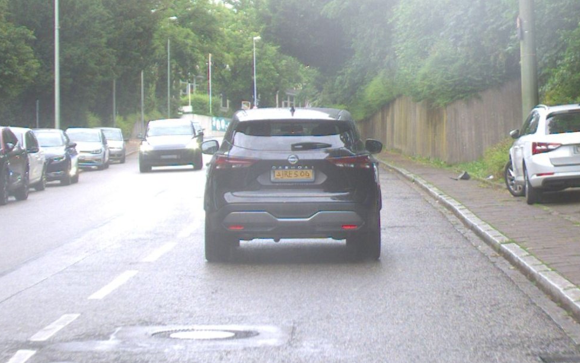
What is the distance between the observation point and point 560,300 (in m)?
16.9

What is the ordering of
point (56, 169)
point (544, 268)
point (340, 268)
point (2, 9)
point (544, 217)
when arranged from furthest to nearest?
point (2, 9)
point (56, 169)
point (544, 217)
point (340, 268)
point (544, 268)

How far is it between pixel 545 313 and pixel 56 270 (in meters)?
6.40

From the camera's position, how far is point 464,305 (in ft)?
53.7

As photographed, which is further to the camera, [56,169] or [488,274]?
[56,169]

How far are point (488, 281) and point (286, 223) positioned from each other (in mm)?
2248

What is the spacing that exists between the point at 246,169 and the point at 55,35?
5633 cm

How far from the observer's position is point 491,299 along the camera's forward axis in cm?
1692

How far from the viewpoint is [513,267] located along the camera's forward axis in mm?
20359

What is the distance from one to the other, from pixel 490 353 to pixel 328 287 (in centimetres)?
501

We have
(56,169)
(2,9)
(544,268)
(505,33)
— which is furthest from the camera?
(2,9)

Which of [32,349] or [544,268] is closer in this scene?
[32,349]

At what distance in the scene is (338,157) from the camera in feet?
65.9

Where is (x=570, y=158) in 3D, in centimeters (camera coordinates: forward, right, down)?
(2999, 416, -34)

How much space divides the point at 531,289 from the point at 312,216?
2782 millimetres

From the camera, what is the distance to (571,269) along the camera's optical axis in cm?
1876

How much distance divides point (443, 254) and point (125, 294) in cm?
588

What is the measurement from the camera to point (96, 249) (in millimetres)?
23779

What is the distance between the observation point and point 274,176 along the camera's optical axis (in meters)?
20.1

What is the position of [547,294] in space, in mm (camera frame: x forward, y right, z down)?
(17337, 2196, 959)

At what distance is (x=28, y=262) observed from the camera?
71.7ft

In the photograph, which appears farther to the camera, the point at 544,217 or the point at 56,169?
the point at 56,169

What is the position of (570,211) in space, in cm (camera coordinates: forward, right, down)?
(2887, 399, 43)
